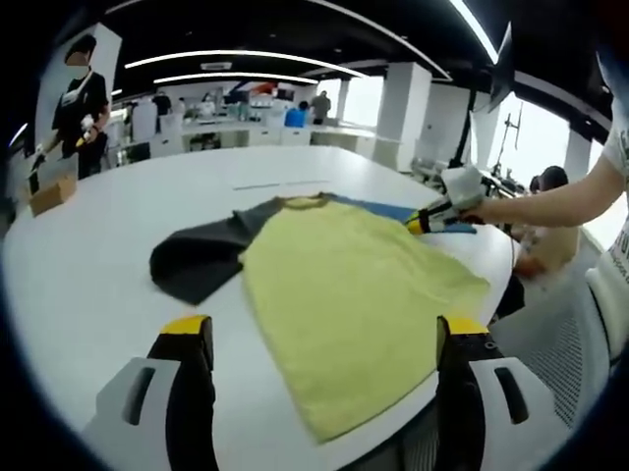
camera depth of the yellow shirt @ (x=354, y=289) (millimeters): 272
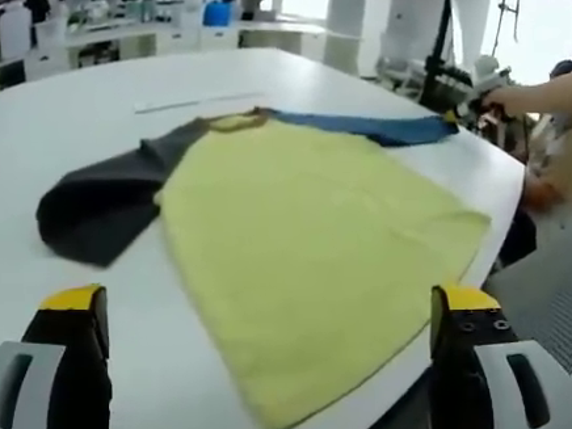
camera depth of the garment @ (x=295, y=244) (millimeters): 270
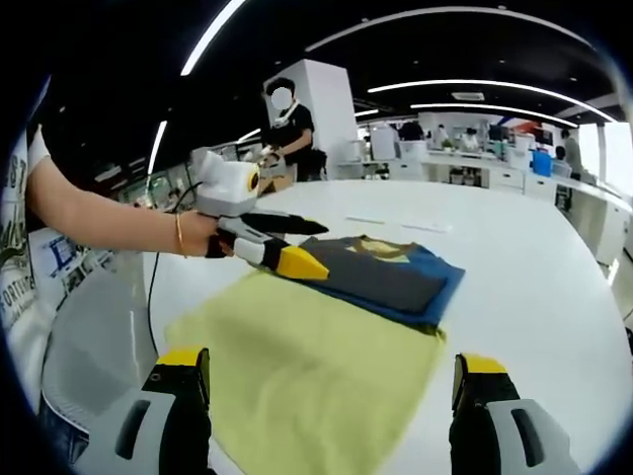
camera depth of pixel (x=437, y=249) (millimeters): 378
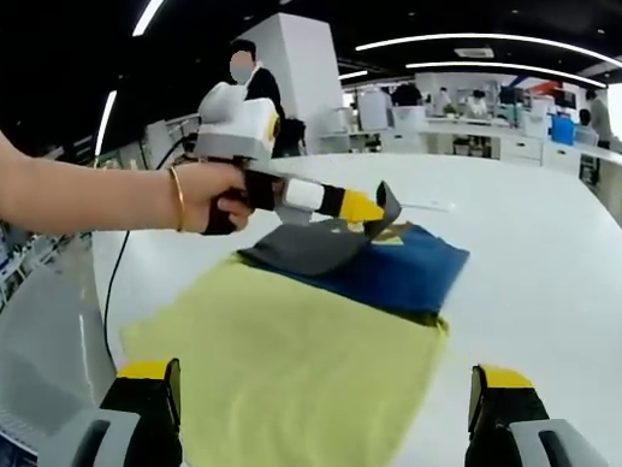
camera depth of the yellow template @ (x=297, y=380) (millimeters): 199
